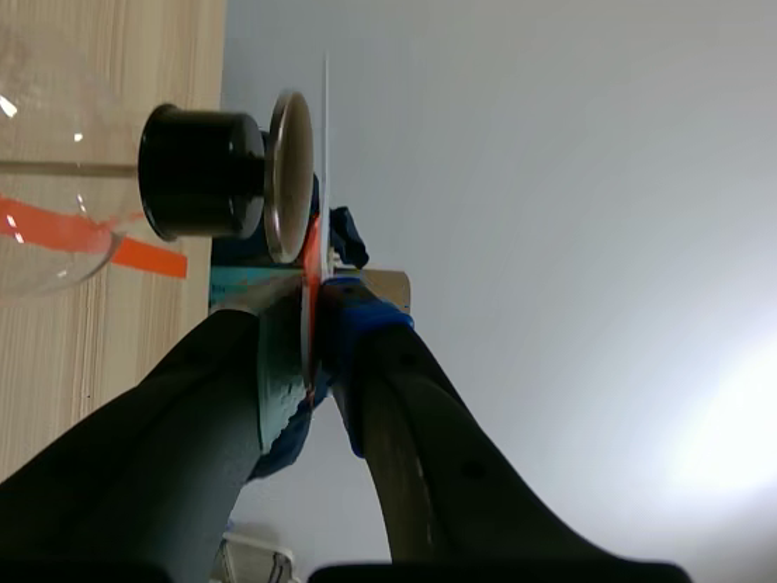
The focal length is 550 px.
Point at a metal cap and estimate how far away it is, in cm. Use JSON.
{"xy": [285, 174], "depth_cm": 15.0}
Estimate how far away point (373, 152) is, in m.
1.065
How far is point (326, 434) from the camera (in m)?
1.561
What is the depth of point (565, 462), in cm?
159.4
